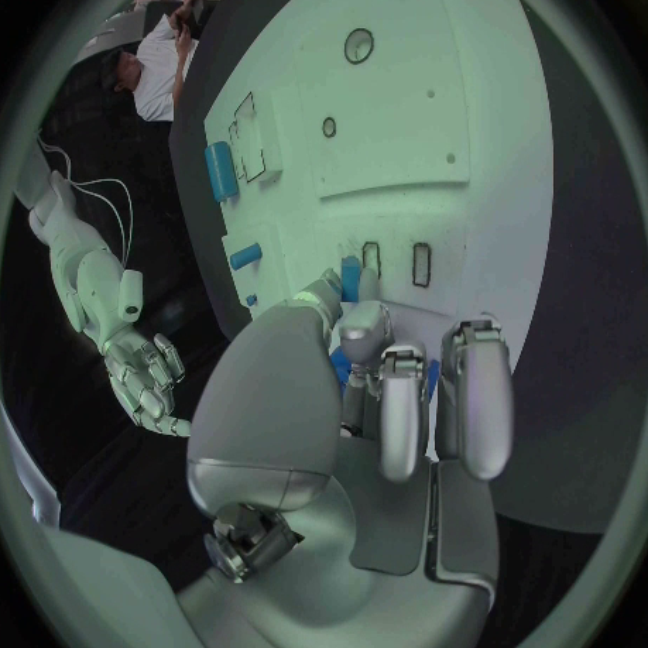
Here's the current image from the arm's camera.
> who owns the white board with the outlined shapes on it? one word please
unknown
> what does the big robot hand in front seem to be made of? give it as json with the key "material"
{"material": "metal or hard plastic"}
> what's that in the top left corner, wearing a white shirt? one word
person
> Report the depth value at the small blue peg at 352,280. [inches] Number only.
5.4
> Depth reading at the spot at 174,287? [inches] Number only.
33.9
